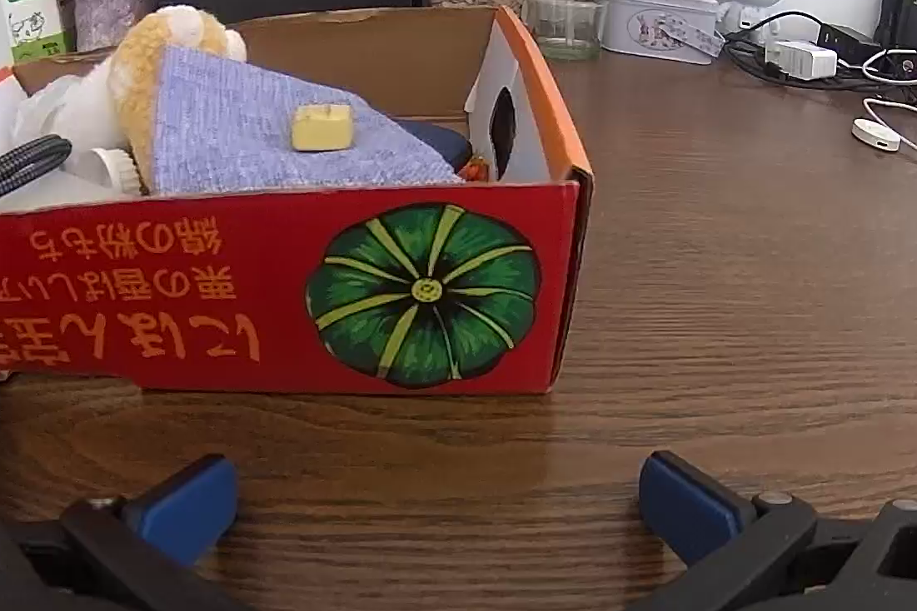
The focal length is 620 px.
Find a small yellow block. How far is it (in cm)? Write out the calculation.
Location: (321, 127)
Edges: (291, 127), (352, 127)
Size in pixels = 352 - 291 = 61 px
Actual size: about 2.1 cm
Depth = focal length * actual size / size in pixels = 620 * 2.1 / 61 = 21.3 cm
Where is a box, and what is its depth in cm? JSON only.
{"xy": [645, 22], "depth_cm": 48.8}
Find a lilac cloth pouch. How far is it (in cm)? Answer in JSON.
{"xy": [223, 112], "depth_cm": 22.0}
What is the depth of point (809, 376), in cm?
18.5
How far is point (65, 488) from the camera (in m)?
0.153
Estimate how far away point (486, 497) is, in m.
0.155
